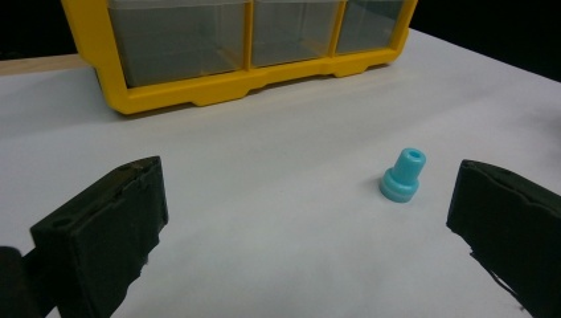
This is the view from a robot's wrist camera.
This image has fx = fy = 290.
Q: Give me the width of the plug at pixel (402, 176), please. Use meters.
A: The plug at pixel (402, 176): about 0.02 m.
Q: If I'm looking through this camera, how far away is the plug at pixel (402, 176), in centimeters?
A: Approximately 21 cm.
